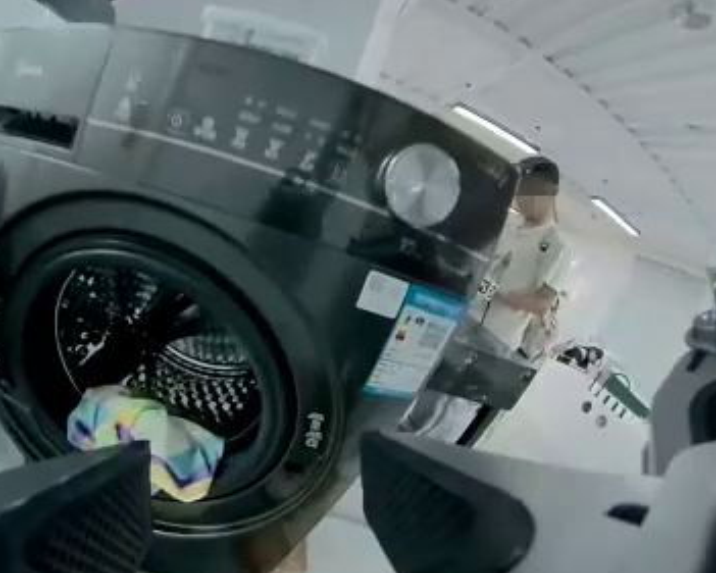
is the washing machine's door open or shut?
it's open, since you can see straight into the drum.
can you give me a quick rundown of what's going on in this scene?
a gripper is up close to a dark front-loading washer, with a colourful piece of fabric at its opening. behind it, a person in a light t-shirt is standing in a bright white room with strip lights on the ceiling.
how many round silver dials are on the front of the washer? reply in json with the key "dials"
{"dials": 1}
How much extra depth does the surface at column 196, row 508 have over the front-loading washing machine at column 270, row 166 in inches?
around 4.5 in
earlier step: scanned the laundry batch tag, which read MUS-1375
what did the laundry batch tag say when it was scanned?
the laundry batch tag read MUS-1375.
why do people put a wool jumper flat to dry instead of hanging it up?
wet wool is heavy, so hanging it can stretch it out of shape.
